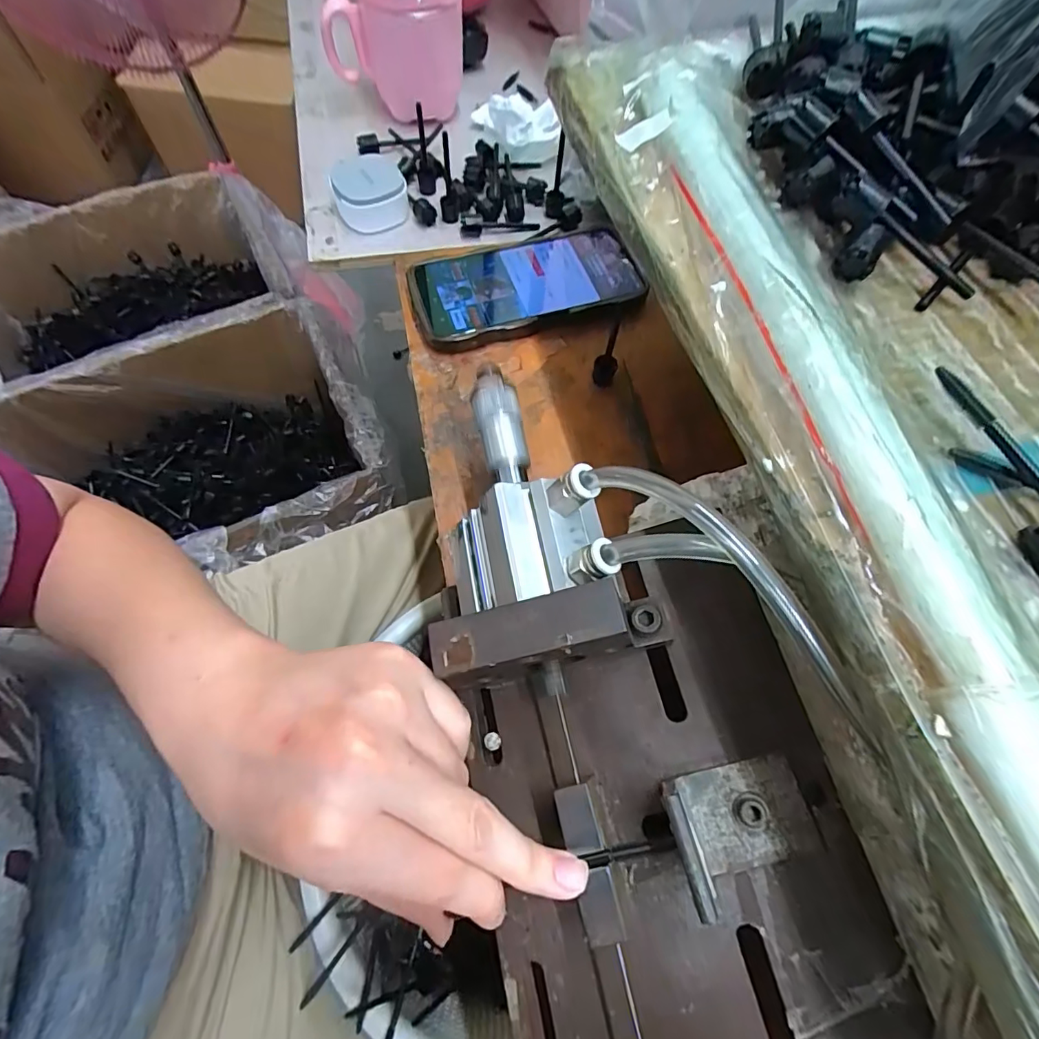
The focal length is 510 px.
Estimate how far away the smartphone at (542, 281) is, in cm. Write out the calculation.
Edges: (414, 312), (636, 265)
Real span across the view ~ 16.5 cm
Apparent span = sqrt((636 - 414)**2 + (312 - 265)**2) = 227 px
Distance from the camera = focal length * real span / apparent span = 510 * 16.5 / 227 = 37.1 cm
